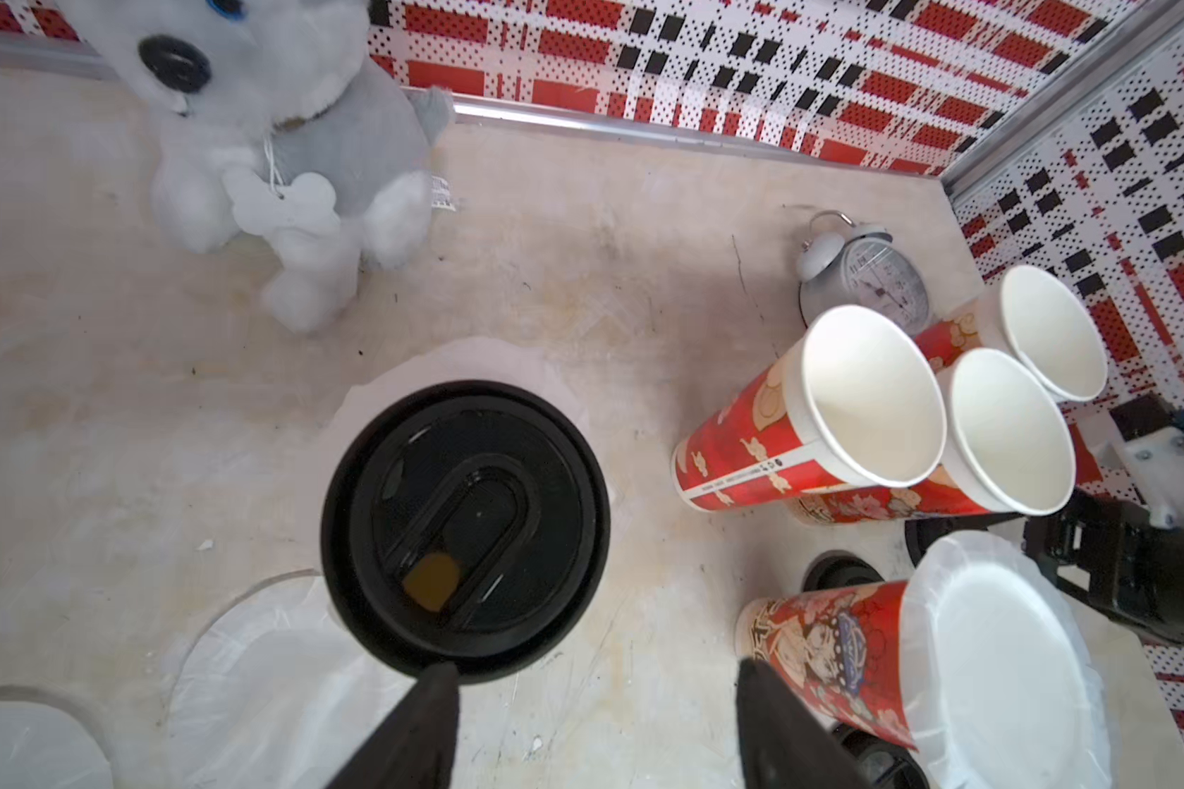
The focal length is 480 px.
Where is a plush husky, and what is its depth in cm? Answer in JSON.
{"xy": [278, 147], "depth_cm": 23.9}
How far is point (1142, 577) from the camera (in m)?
0.292
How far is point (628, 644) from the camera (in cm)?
32.8
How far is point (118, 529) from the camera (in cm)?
26.2
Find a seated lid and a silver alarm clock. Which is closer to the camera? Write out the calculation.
Seated lid: pixel (465, 527), depth: about 14.2 cm
Silver alarm clock: pixel (879, 281), depth: about 45.1 cm
Comparison: 14.2 < 45.1
Answer: seated lid
